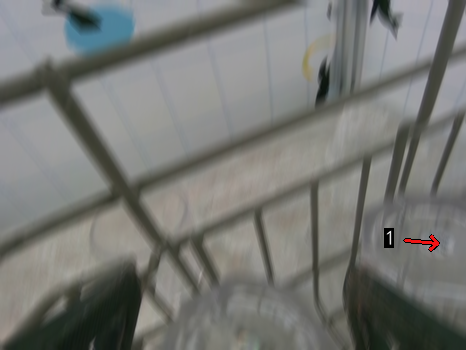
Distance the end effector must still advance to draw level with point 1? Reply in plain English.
3.2 cm.
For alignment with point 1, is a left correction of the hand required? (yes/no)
no
